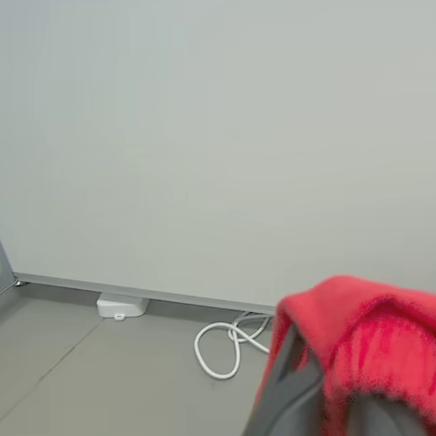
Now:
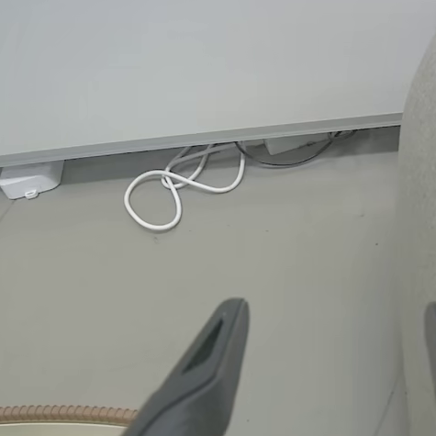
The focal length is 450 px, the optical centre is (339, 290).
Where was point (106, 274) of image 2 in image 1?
[166, 407]
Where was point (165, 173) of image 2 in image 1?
[232, 327]
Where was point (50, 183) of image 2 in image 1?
[137, 311]
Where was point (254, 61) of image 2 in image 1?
[328, 269]
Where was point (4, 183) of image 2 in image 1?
[101, 303]
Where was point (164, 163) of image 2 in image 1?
[232, 318]
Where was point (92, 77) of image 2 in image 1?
[202, 252]
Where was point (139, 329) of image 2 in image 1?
out of view
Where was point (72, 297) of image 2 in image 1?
[133, 422]
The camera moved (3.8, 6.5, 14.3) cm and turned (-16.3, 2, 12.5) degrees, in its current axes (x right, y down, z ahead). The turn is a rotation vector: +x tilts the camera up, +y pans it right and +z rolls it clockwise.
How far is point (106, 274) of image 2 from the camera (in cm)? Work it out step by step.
Match in image 1: (166, 407)
Lens distortion: small
Without the rotation = (166, 407) rotated by (16.3, -2, -12.5) degrees = (171, 313)
Disparity in x = 171 - 106 = 65 px
Pixels from centre = 171 - 339 = -168 px
Depth = (focal length * move right - pixels from centre * move ahead) / disparity = (450 * 3.8 - (-168) * 14.3) / 65 = (1710 - (-2402.4)) / 65 = 4112.4 / 65 = 63.3 cm
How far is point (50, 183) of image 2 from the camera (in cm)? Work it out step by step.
Match in image 1: (137, 311)
Lens distortion: too large to triangulate
Estimated depth ~ 77.0 cm
